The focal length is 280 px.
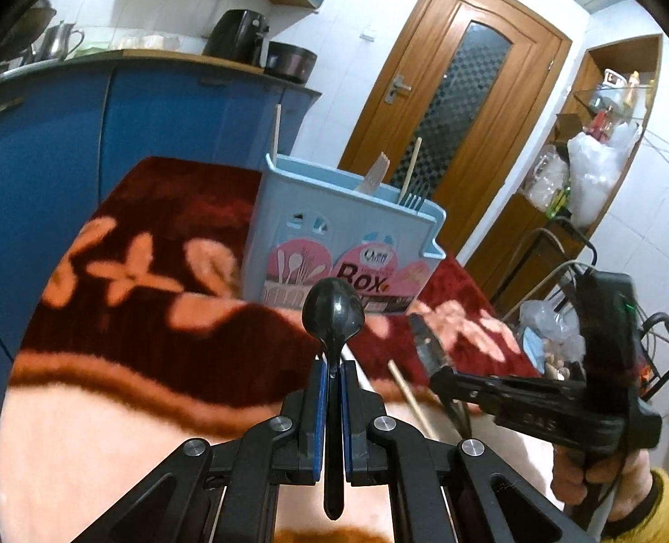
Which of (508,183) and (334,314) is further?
(508,183)

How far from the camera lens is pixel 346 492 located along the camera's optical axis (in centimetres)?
13.1

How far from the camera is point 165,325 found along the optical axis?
6.86 inches

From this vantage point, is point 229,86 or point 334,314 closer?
point 334,314

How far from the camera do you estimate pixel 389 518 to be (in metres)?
0.121

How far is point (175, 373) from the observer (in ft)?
0.498

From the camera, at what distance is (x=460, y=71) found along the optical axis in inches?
43.54

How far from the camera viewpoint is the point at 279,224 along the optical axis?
198 millimetres

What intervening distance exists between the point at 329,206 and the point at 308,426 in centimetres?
15.4

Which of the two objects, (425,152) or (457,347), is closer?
(457,347)

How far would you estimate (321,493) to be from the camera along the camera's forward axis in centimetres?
12.6

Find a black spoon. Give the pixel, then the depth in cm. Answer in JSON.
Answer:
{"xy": [334, 310], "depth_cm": 12.6}

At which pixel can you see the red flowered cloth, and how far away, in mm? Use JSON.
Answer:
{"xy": [160, 330], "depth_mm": 170}

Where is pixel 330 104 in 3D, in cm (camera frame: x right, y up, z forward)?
(-2.5, 93.9, 137.8)

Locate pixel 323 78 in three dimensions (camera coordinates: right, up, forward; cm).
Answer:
(-6.0, 108.8, 130.5)

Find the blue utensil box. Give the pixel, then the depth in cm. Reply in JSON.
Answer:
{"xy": [342, 239], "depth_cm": 21.6}

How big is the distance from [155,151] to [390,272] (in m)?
0.705

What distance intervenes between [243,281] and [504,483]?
23.3cm

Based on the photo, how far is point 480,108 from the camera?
1.172m

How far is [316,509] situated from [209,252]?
240 mm
